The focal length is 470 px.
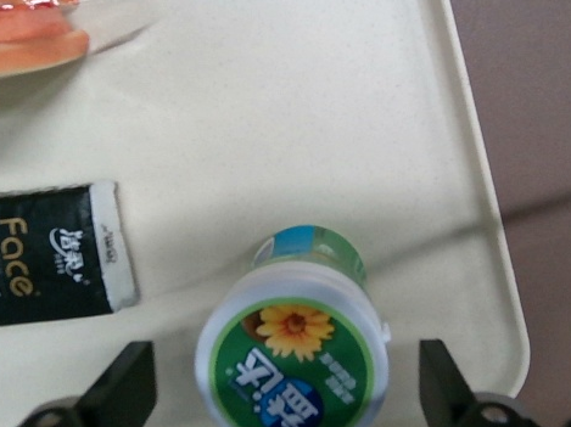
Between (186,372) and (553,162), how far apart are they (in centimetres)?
19.0

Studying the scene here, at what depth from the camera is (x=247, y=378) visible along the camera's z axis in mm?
131

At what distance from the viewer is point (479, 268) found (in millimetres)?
202

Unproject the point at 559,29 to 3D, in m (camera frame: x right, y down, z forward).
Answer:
(0.115, -0.077, 0.184)

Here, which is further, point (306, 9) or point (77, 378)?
point (77, 378)

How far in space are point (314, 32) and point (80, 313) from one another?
0.151m

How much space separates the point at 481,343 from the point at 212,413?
0.427 feet

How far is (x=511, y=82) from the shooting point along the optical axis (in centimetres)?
19.0

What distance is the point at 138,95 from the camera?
0.672 feet

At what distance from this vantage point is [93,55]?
0.204 m

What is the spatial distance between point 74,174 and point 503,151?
0.618ft

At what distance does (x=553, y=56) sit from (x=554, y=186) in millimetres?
56

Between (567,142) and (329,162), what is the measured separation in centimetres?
10.4

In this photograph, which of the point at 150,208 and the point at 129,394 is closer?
the point at 129,394

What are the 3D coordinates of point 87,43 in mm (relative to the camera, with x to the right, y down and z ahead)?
(-83, -72, 199)

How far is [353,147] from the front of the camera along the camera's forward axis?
0.655 feet

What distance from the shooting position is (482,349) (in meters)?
0.208

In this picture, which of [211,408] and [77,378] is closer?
[211,408]

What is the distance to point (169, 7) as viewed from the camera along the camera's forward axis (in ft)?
0.647

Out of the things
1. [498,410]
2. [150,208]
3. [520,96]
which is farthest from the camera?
[150,208]

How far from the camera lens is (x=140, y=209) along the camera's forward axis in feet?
0.702

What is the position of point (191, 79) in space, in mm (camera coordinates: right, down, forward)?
(-40, -58, 202)

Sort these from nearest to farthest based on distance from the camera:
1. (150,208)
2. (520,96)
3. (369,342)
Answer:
(369,342) < (520,96) < (150,208)
